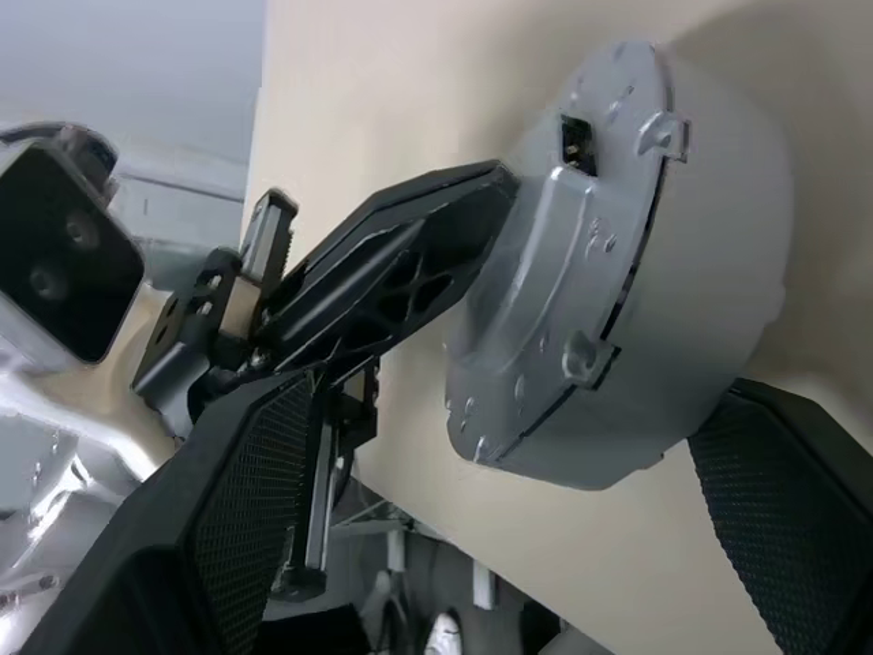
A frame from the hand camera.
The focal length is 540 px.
Quick one: is the motor housing at (708, 273) under 0.1 m wide?
Yep
Quick question, how long is the motor housing at (708, 273)?
About 0.07 m
How far is the motor housing at (708, 273) from me, looking through this camera?
About 0.07 m
